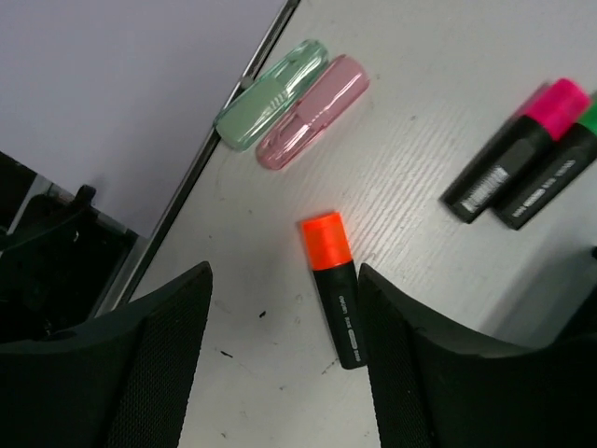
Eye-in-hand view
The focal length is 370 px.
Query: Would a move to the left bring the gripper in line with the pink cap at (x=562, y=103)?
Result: no
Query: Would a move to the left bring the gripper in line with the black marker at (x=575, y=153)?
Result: no
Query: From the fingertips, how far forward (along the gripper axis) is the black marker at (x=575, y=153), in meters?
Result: 0.099 m
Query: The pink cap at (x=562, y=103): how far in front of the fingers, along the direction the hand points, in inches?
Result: 4.7 in
